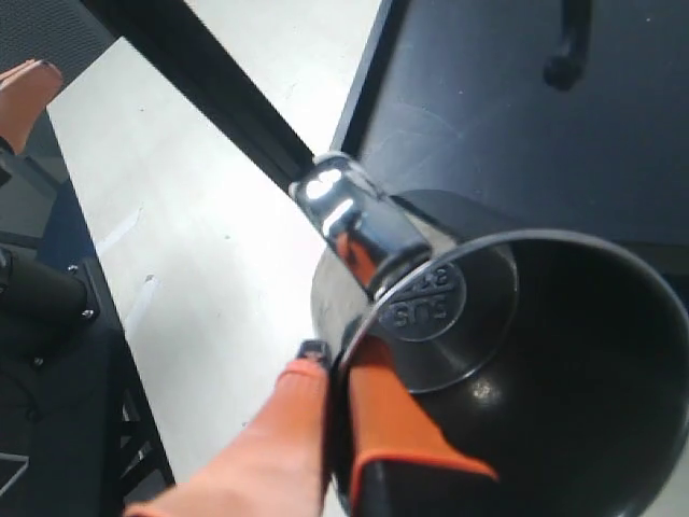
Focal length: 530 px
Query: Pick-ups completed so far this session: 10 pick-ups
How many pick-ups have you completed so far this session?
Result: I have completed 10 pick-ups so far this session.
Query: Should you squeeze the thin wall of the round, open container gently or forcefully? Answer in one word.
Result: Gently
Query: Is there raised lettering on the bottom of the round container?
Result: Yes, there is.
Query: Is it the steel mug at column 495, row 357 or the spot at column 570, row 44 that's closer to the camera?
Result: steel mug
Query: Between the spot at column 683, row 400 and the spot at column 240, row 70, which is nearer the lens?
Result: spot at column 683, row 400
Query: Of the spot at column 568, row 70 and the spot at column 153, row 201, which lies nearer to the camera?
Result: spot at column 568, row 70
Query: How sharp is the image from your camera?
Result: Somewhat soft and blurry
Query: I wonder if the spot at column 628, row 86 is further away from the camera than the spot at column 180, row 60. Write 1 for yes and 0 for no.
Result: 1
